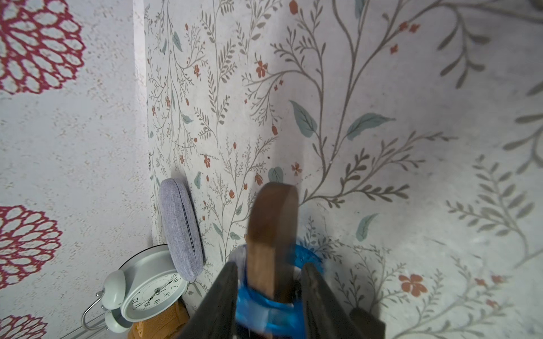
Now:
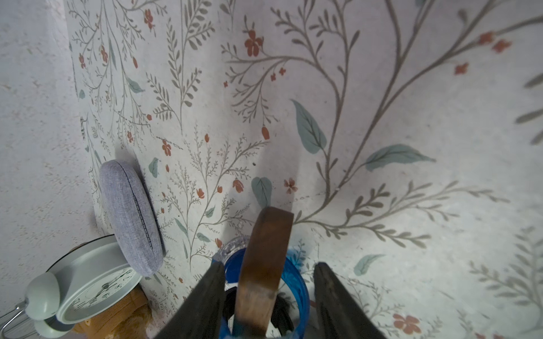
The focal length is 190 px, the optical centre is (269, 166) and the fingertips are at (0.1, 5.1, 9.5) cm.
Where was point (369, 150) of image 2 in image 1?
[347, 124]
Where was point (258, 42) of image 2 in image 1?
[264, 67]
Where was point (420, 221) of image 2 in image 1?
[397, 173]
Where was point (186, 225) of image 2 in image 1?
[221, 227]
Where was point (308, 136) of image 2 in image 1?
[304, 124]
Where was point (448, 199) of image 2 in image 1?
[413, 148]
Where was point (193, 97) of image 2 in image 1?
[224, 116]
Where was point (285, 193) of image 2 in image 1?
[293, 176]
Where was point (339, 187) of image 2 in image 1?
[331, 160]
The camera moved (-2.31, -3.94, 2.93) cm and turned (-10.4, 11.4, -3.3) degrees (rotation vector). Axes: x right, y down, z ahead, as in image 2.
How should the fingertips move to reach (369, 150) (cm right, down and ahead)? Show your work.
In image 1: (347, 124)
Lens distortion: small
Corrected for the turn = (347, 124) rotated by (10.4, -11.4, 3.3) degrees = (312, 93)
Disparity in x = 312 - 369 = -57 px
Pixels from centre = 312 - 269 = 43 px
Depth = (focal length * move right - pixels from centre * move ahead) / disparity = (190 * (-2.31) - 43 * 2.93) / (-57) = (-438.9 - 125.99) / (-57) = -564.89 / (-57) = 9.9 cm
Right of the camera = (x - centre x) * depth / focal length = (369 - 269) * 9.9 / 190 = 5.2 cm
Down from the camera = (y - centre y) * depth / focal length = (150 - 166) * 9.9 / 190 = -0.8 cm
From the fingertips = (right, down, depth) - fingertips = (5.2, -0.8, 9.9) - (0.1, 5.1, 9.5) = (5.1, -5.9, 0.4) cm
Between the fingers? no
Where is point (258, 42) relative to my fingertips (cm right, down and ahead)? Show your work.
In image 1: (264, 67)
Lens distortion: small, but non-square pixels can throw off triangulation
Estimated depth ~ 11.4 cm
Right of the camera ~ -0.7 cm
Down from the camera ~ -6.9 cm
From the fingertips = (right, down, depth) - fingertips = (-0.7, -6.9, 11.4) - (0.1, 5.1, 9.5) = (-0.8, -12.0, 1.9) cm
Between the fingers? no
